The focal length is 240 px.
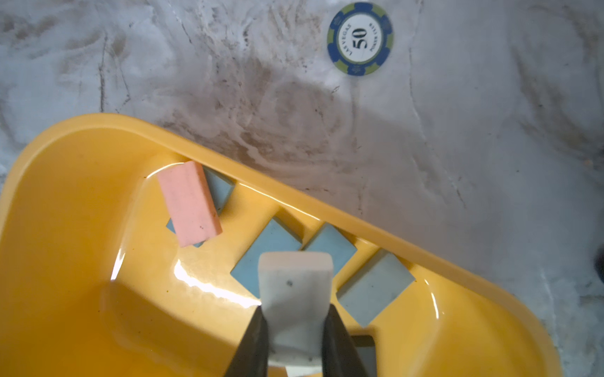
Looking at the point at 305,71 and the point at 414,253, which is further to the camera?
the point at 305,71

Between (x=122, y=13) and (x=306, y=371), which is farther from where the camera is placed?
(x=122, y=13)

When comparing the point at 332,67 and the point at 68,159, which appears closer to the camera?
the point at 68,159

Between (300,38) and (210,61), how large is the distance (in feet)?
0.19

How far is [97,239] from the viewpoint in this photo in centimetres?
14.7

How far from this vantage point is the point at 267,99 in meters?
0.15

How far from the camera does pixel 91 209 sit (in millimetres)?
133

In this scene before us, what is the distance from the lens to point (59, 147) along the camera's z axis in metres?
0.10

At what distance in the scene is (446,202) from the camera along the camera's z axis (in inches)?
6.11

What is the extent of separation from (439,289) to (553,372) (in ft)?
0.20

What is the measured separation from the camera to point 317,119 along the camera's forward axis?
0.499 ft

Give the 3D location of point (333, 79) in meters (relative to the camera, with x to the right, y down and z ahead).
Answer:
(0.020, -0.064, 0.149)

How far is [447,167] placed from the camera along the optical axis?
153mm

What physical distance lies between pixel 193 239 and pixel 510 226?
198 mm

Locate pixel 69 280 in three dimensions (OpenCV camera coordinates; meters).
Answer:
(-0.139, 0.051, 0.139)

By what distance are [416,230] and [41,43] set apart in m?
0.28

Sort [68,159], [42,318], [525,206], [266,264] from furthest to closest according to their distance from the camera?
[525,206] > [42,318] > [68,159] > [266,264]

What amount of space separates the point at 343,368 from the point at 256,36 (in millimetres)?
163

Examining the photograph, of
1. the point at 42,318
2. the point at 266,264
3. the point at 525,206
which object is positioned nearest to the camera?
the point at 266,264

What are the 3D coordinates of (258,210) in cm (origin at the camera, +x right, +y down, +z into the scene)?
(-2.9, 1.3, 15.5)

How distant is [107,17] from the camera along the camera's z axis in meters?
0.15

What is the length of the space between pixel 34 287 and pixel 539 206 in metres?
0.29

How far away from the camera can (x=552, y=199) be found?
0.502ft
